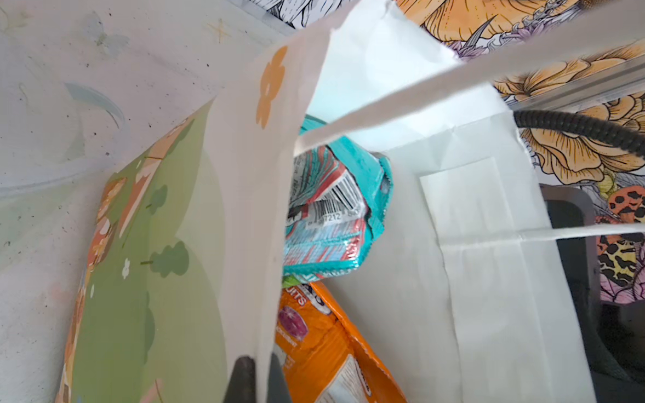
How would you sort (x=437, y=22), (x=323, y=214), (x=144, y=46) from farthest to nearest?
1. (x=437, y=22)
2. (x=144, y=46)
3. (x=323, y=214)

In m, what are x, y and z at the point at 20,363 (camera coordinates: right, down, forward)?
(-0.207, 0.104, 0.229)

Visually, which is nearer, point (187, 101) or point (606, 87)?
point (187, 101)

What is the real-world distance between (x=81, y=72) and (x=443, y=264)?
0.320m

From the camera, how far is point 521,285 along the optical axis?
0.675 feet

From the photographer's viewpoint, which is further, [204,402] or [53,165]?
[53,165]

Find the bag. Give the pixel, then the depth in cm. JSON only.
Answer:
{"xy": [486, 251], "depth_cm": 21.4}

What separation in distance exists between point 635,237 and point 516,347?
2.070 feet

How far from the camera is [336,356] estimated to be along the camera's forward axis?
0.196m

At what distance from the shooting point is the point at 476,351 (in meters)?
0.215

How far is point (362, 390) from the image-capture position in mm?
200

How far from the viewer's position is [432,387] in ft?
0.728

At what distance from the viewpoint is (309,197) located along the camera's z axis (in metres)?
0.165

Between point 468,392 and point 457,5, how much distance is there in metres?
0.502

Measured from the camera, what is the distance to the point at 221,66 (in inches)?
16.25

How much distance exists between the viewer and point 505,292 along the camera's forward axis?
21.0cm

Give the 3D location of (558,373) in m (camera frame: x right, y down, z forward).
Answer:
(0.103, 0.071, 0.195)

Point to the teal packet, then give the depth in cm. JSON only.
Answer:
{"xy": [334, 217], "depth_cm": 16.6}

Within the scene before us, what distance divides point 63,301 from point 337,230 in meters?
0.226
